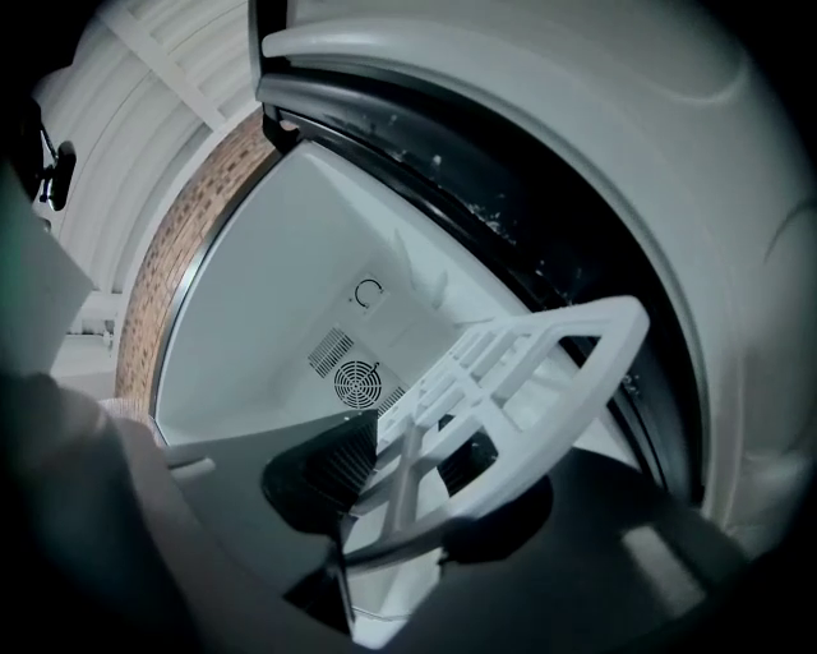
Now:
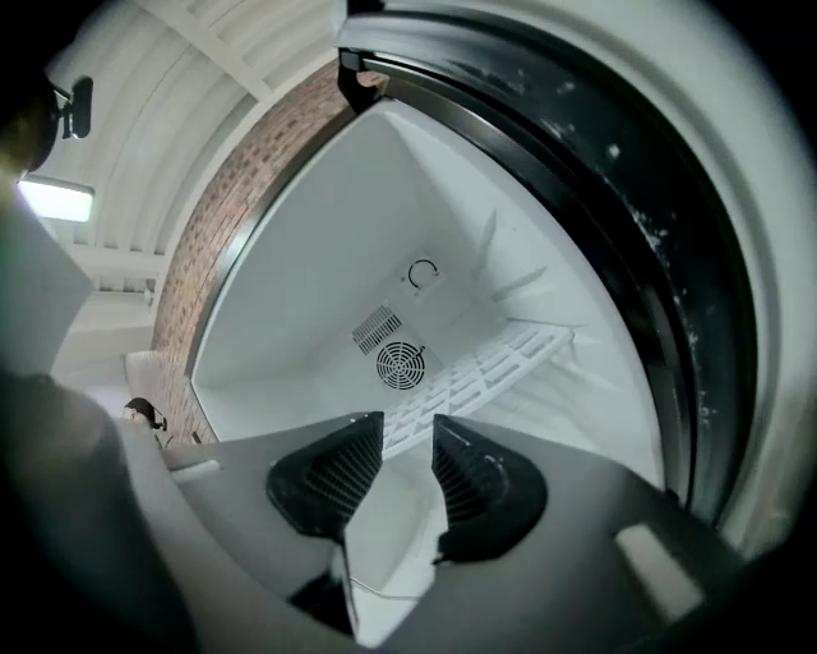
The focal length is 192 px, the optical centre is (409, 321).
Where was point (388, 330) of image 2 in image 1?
[342, 350]
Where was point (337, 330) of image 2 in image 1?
[293, 356]
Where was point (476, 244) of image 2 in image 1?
[400, 259]
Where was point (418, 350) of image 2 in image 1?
[372, 367]
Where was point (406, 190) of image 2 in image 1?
[337, 218]
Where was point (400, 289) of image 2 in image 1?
[348, 310]
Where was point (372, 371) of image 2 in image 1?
[330, 392]
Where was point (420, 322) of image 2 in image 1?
[371, 339]
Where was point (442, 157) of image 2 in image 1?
[350, 188]
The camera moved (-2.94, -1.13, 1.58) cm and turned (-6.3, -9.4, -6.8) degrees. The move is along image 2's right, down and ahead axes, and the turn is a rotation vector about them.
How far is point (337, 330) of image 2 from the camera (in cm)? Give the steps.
Same point in image 1: (293, 356)
Lens distortion: too large to triangulate
Depth ~ 33.8 cm
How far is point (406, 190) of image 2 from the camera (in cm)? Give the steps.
Same point in image 1: (337, 218)
Lens distortion: too large to triangulate
Depth ~ 16.7 cm
